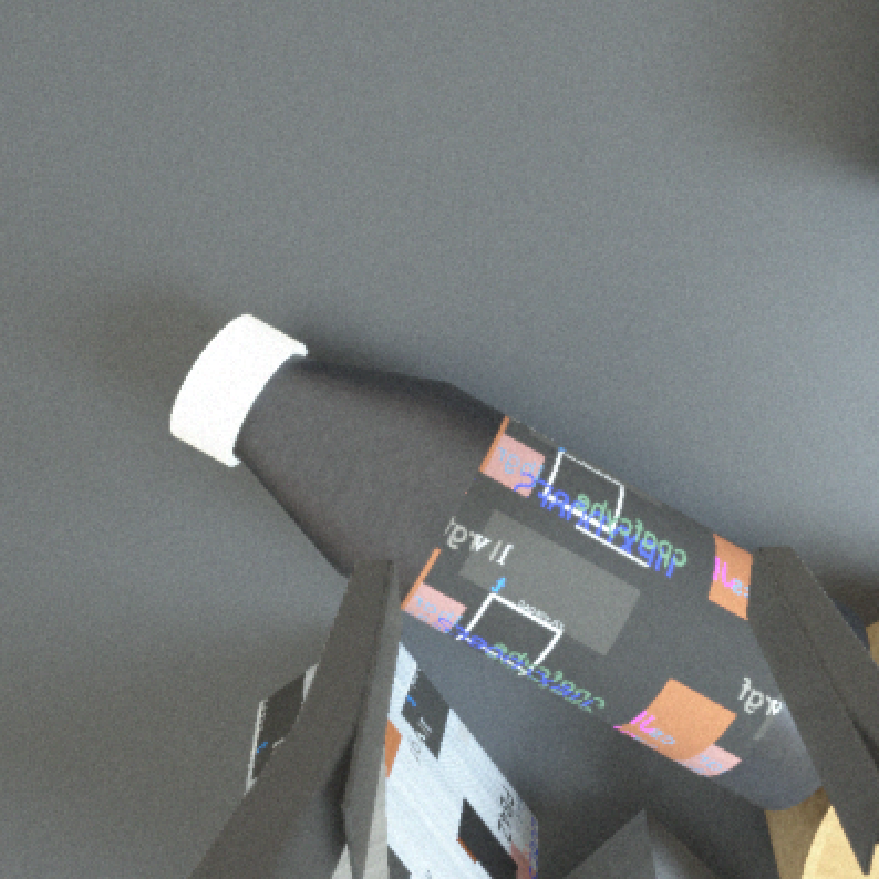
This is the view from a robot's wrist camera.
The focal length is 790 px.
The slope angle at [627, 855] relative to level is 90°.
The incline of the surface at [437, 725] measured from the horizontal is 90°.
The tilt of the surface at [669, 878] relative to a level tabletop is 90°.
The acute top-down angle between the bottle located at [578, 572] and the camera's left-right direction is 28°.
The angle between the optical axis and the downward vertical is 15°.
